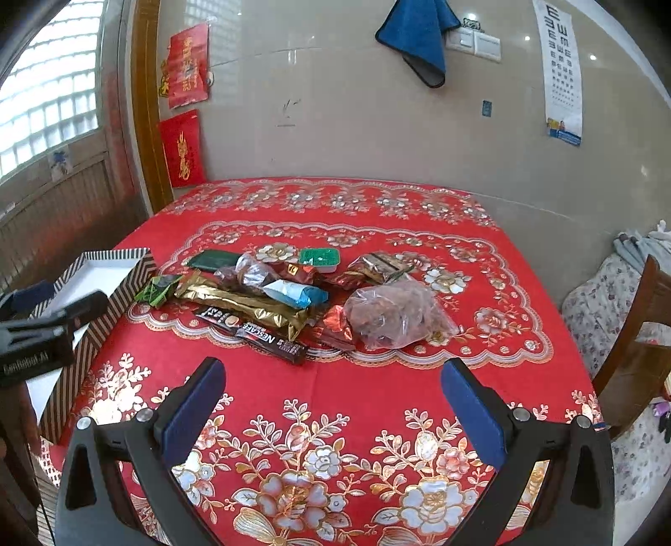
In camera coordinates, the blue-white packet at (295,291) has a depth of 23.6 cm.
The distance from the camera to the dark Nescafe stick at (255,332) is 25.2 cm.
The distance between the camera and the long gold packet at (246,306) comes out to 26.0 cm.
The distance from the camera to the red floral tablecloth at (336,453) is 16.9 cm.
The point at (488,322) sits 27.1 cm from the camera.
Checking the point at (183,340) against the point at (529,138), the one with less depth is the point at (183,340).
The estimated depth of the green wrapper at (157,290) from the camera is 27.2 cm.
